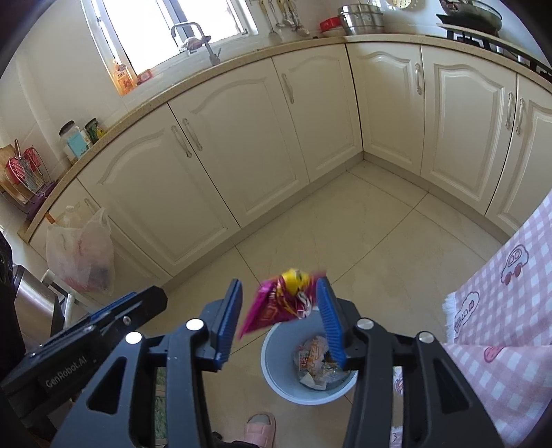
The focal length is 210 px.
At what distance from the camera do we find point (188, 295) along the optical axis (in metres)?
0.958

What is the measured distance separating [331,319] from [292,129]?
91.4 cm

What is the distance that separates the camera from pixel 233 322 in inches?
3.45

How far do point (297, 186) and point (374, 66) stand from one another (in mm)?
737

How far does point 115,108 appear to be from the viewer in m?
0.796

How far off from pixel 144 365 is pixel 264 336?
774 millimetres

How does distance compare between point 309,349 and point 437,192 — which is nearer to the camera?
point 309,349

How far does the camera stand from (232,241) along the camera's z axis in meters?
1.049

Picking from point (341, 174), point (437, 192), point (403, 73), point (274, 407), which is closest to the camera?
point (274, 407)

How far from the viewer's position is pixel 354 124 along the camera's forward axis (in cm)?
102.1

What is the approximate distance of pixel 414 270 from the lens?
0.704 m

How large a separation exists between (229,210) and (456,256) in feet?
3.360

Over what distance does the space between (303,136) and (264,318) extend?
93.8 cm

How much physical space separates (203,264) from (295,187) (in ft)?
1.993

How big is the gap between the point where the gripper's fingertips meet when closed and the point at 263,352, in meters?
0.411

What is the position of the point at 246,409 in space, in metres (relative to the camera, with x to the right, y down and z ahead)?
(-0.115, 0.642, 0.557)

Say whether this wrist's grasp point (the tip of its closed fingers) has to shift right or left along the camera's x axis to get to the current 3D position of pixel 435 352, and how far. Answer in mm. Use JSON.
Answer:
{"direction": "right", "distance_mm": 55}

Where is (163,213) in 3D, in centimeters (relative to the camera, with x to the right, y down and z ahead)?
(-46.1, -6.8, 76.3)

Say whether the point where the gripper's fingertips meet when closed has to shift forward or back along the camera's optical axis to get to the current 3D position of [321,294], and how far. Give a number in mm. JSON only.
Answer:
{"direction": "back", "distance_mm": 24}

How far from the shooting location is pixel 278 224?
1.080 metres

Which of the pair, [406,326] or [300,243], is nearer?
[406,326]

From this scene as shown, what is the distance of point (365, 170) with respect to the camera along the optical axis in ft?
3.791

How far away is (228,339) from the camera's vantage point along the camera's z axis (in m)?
0.077

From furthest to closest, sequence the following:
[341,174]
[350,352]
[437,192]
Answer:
[341,174], [437,192], [350,352]

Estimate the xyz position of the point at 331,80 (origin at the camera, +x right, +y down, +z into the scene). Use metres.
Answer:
(0.246, -0.700, 0.792)

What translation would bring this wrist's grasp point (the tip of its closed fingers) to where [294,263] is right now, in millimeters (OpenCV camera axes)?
(67, 107, 781)

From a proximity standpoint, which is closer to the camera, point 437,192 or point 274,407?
point 274,407
